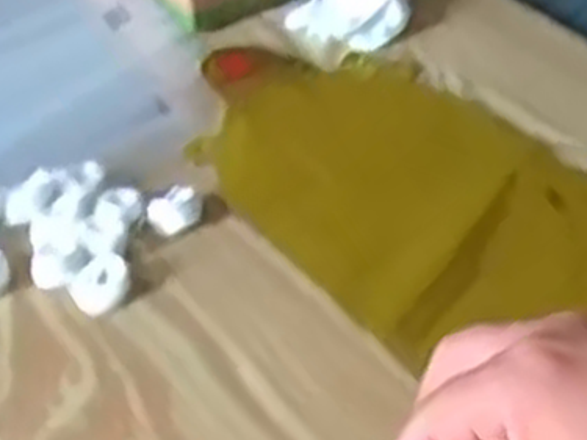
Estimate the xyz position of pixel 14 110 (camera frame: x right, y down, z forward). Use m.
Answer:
(-0.131, -0.052, 0.590)

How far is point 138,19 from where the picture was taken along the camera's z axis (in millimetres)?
633

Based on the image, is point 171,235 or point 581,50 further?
point 581,50

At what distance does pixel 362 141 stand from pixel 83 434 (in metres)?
0.181

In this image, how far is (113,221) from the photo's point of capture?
514 mm

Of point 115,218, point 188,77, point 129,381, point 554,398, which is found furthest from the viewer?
point 188,77

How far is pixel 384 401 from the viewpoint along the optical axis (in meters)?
0.454

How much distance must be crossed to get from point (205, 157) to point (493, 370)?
0.233 meters

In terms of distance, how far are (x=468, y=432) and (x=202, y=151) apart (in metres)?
0.234

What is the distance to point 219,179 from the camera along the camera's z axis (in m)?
0.544

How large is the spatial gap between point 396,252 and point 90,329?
12.6 centimetres

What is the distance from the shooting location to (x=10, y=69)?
2.010 feet

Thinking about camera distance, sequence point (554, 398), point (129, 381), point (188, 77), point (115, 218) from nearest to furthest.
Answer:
point (554, 398), point (129, 381), point (115, 218), point (188, 77)

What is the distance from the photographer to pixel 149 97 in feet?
1.939

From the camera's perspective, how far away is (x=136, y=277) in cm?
50.4

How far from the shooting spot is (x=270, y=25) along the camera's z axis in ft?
2.057

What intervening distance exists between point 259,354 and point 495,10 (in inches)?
10.03

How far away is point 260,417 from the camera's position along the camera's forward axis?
1.486 feet

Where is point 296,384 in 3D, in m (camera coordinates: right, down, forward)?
(0.001, 0.060, 0.463)

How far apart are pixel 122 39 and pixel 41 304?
0.177 meters

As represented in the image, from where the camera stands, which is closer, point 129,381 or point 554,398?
point 554,398

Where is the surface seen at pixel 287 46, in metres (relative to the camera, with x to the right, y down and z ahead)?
(-0.003, -0.086, 0.617)
